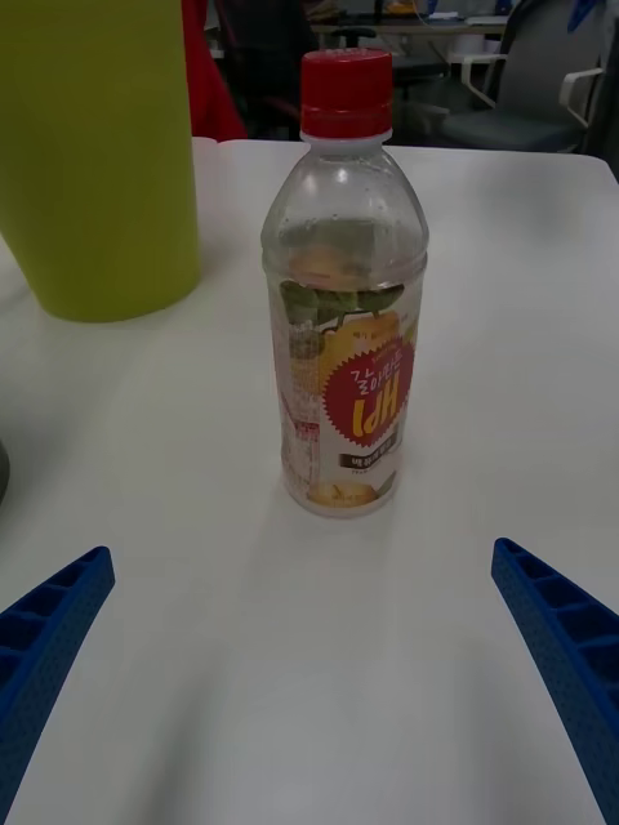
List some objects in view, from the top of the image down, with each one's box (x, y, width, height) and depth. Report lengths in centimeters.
- gray office chair: [438, 0, 164, 152], 213.5 cm
- black office chair: [215, 0, 104, 139], 213.8 cm
- desk: [312, 18, 194, 21], 288.6 cm
- black office chair: [331, 26, 118, 73], 314.5 cm
- clear plastic bottle: [262, 49, 166, 467], 18.1 cm
- desk: [0, 141, 619, 684], 22.7 cm

